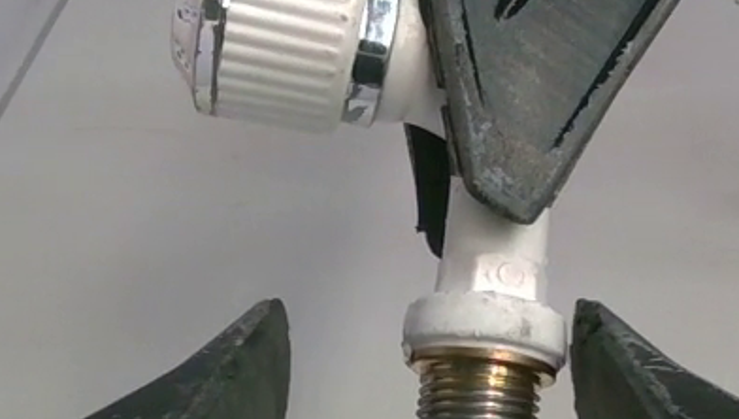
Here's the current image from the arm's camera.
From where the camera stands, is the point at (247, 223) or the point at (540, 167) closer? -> the point at (540, 167)
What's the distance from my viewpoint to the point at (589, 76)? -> 13.6 centimeters
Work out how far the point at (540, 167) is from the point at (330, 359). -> 39.7 centimeters
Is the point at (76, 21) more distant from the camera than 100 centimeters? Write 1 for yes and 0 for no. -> 0
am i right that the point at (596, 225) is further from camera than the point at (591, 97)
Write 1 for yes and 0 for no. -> 1
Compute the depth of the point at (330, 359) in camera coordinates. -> 51.0 centimeters
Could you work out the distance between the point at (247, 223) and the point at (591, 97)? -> 47.6 centimeters
